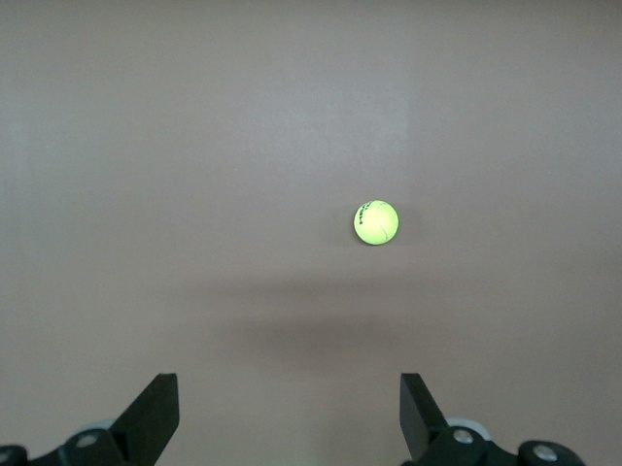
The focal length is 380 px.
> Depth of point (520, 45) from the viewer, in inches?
About 21.3 inches.
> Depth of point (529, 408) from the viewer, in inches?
About 24.3 inches.
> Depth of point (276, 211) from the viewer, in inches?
About 22.8 inches.
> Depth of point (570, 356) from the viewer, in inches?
About 23.9 inches.
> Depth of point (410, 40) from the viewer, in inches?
About 21.3 inches.
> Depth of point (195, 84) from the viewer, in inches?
About 21.6 inches.
